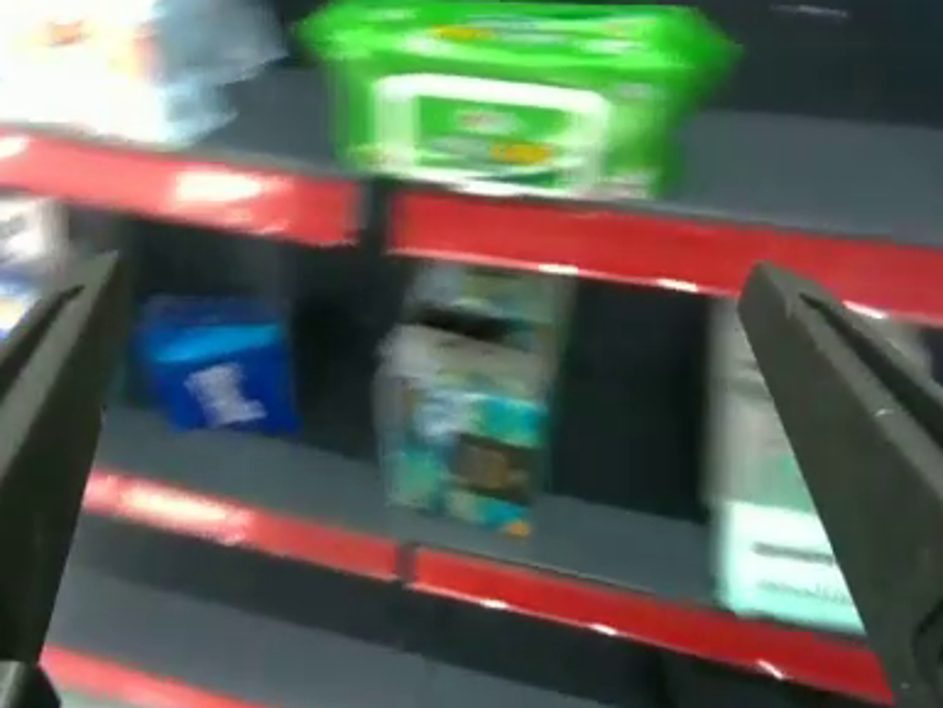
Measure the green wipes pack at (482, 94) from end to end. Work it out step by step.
Real span: about 19.5 cm
Opposite edges: (334, 89), (694, 102)
Apparent span = sqrt((694 - 334)^2 + (102 - 89)^2) = 360 px
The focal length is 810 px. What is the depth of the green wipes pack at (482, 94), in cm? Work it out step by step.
Distance = focal length * real span / apparent span = 810 * 19.5 / 360 = 43.9 cm
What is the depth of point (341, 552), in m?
0.772
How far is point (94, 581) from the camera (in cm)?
113.7
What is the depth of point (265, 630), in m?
1.068
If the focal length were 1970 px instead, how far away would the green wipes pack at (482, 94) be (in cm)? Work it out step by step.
Distance = focal length * real span / apparent span = 1970 * 19.5 / 360 = 106.7 cm
